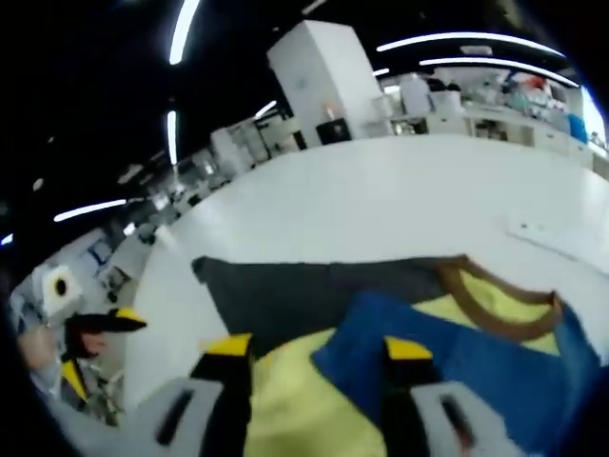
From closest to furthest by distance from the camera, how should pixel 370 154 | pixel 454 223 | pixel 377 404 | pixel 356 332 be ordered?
1. pixel 377 404
2. pixel 356 332
3. pixel 454 223
4. pixel 370 154

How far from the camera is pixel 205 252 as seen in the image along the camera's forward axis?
0.452 meters

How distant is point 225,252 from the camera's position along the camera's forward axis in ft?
1.307

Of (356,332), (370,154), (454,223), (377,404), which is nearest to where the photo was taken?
(377,404)

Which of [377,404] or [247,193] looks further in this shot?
[247,193]

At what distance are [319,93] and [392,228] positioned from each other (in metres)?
2.656

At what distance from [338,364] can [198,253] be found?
0.464m

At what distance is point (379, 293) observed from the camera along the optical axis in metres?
0.183

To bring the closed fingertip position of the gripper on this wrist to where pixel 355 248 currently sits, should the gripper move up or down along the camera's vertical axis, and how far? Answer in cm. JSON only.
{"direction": "up", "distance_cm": 5.2}

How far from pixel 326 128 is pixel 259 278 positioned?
7.790ft

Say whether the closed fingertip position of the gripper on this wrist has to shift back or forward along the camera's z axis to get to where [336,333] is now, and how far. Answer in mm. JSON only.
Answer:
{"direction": "forward", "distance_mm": 36}

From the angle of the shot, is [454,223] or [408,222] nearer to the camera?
[454,223]

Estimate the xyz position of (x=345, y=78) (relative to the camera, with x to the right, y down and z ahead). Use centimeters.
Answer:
(41.8, -213.6, 186.2)

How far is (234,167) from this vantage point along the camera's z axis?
195.47 inches

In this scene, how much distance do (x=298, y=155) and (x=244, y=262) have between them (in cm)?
100.3

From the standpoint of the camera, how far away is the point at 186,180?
14.343 ft

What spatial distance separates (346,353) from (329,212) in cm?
26.9

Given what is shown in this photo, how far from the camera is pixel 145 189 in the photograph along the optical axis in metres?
3.735

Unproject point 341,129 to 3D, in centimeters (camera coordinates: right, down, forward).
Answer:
(33.8, -141.1, 210.2)

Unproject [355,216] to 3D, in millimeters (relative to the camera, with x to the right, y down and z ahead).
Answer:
(70, -49, 326)

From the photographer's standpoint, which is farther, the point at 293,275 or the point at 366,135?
the point at 366,135

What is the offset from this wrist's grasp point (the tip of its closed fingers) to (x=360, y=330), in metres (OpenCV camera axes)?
(0.029, 0.018, 0.030)

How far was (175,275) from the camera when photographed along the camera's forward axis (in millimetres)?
416

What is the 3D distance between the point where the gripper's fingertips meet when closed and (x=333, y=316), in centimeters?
5.8

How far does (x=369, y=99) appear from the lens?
214.6 cm

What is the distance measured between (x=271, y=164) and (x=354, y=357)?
4.431 ft

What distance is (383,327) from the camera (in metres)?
0.151
